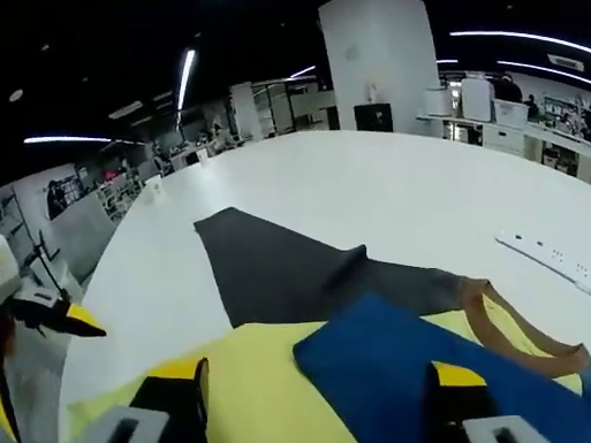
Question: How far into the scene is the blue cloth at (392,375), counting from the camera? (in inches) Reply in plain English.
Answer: The camera is separated from the blue cloth at (392,375) by 4.6in.

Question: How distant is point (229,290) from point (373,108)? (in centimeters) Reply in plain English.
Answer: The distance of point (373,108) from point (229,290) is about 249.9cm.

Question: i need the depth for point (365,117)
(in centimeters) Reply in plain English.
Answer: From the viewpoint of this photo, point (365,117) is 235.4cm away.

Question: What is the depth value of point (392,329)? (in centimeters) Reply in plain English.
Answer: In camera coordinates, point (392,329) has a depth of 15.0cm.

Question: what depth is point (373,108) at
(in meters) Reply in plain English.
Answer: The z-distance from the camera to point (373,108) is 2.231m.

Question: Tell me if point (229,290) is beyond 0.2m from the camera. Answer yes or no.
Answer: yes

